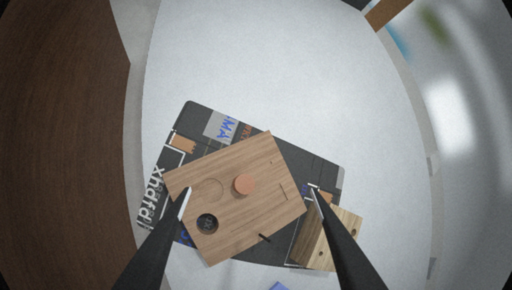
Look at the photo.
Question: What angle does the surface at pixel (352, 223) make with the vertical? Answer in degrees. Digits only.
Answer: 90

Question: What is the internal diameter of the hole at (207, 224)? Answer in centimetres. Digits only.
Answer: 4

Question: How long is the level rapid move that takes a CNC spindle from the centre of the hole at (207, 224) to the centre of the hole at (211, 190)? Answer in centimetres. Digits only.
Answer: 5

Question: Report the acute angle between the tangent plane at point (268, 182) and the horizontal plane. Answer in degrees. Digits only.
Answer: 0

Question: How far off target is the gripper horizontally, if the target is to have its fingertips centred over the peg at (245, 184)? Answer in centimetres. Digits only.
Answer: 3

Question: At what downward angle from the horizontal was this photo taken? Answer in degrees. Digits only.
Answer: 67

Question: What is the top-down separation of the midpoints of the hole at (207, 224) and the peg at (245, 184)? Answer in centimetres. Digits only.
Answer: 8

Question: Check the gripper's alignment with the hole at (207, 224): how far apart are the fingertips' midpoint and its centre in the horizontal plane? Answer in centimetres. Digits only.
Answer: 6

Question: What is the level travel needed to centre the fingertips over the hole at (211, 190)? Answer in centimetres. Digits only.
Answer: 2

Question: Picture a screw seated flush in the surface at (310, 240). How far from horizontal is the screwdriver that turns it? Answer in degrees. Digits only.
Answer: 0

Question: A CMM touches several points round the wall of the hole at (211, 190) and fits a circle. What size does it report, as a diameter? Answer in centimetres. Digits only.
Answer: 4

